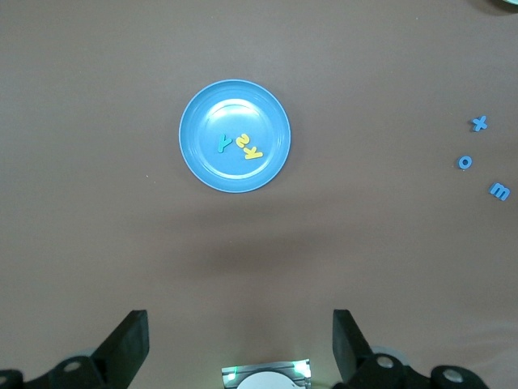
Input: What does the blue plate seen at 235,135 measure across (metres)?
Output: approx. 0.197 metres
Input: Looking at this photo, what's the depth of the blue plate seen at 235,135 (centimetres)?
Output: approx. 57.1 centimetres
